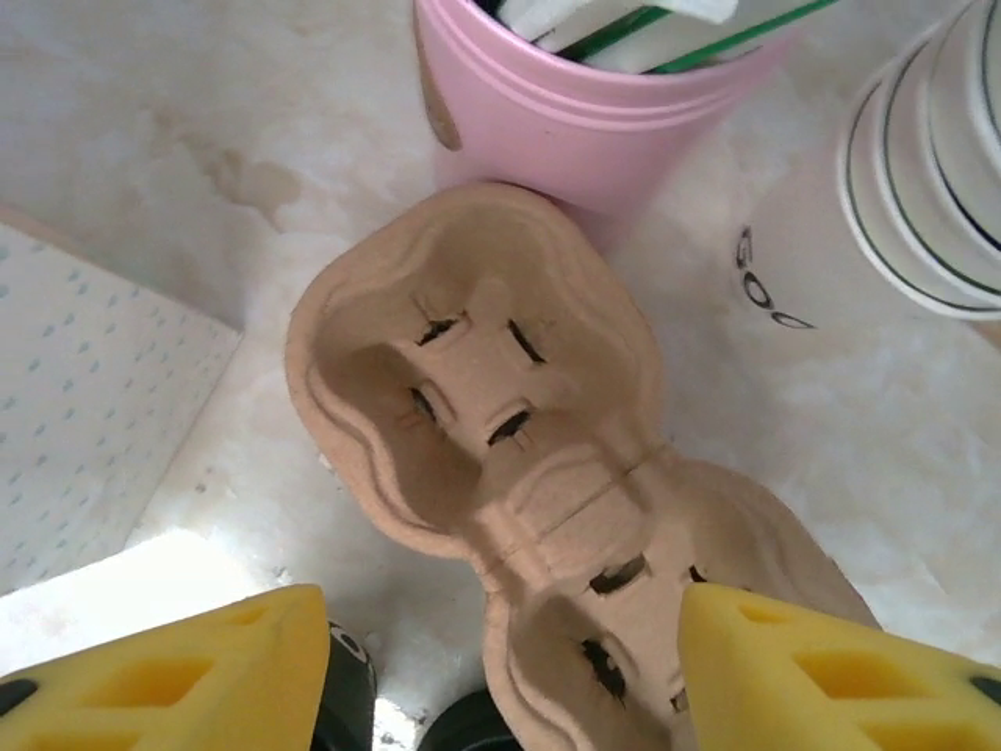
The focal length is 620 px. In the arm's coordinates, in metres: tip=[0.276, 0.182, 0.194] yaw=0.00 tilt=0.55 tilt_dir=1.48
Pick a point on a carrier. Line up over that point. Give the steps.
Carrier: pixel (471, 407)
Spot straight below the gripper: (484, 526)
Offset right in the image ~ -0.004 m
Offset up in the image ~ 0.039 m
Image right, in the arm's axes = (cos(yaw), sin(yaw)) = (cos(0.00), sin(0.00)) = (1.000, 0.000)
Image up, in the arm's axes = (-sin(yaw), cos(yaw)) = (0.000, 1.000)
Move = offset right * image right + offset up * image up = -0.004 * (1.000, 0.000) + 0.039 * (0.000, 1.000) = (-0.004, 0.039) m
Goal = tip + move = (0.276, 0.182) + (-0.004, 0.039) = (0.272, 0.221) m
Length of the move = sqrt((-0.004)**2 + 0.039**2) = 0.039 m
Lined up to begin with (within 0.02 m)? 0.039 >= 0.02, so no
